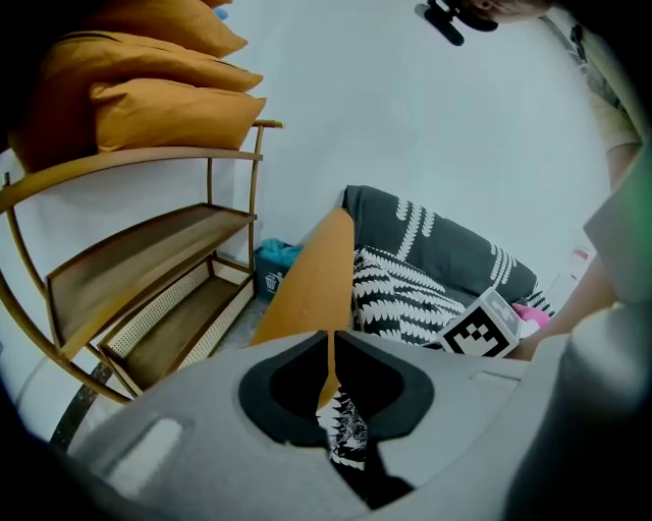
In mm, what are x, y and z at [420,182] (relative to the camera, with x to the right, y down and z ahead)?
(383, -314, 548)

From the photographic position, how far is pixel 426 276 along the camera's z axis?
57.9cm

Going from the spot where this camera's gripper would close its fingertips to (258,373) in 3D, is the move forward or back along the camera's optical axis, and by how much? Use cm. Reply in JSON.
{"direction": "back", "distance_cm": 5.6}

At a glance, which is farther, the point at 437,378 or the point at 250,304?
the point at 250,304

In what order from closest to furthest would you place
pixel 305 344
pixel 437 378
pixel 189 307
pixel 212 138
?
pixel 437 378 < pixel 305 344 < pixel 212 138 < pixel 189 307

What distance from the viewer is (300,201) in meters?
0.663

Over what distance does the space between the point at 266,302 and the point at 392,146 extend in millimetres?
899

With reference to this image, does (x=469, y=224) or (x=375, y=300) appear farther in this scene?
(x=469, y=224)

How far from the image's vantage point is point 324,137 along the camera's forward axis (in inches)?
20.72

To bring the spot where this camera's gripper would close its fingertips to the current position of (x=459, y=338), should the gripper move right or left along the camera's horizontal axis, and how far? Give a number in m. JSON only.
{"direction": "right", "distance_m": 0.135}

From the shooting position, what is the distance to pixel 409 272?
57.4 cm

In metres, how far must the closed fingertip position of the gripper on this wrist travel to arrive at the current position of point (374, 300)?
0.219

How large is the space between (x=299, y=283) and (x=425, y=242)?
602mm

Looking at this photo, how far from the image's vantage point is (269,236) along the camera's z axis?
0.763 metres

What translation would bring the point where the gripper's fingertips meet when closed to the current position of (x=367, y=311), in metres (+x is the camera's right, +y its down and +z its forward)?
(0.070, 0.055, 0.182)

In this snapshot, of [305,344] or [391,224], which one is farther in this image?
[391,224]

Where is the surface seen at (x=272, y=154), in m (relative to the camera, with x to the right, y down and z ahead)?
(-0.244, -0.456, 0.578)

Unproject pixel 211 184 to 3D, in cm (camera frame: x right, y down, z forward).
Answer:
(-48.8, -30.6, 51.5)

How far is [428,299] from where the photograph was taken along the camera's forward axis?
0.420 meters

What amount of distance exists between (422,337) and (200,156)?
0.657 m

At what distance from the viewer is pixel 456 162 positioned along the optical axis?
475 millimetres

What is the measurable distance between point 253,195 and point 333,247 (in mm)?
419

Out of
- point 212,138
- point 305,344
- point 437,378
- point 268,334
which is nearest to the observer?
point 437,378

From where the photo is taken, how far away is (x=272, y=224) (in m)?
0.731

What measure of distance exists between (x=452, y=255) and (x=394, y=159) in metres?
0.490

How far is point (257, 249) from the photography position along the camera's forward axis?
2.101ft

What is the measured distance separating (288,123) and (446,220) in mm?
794
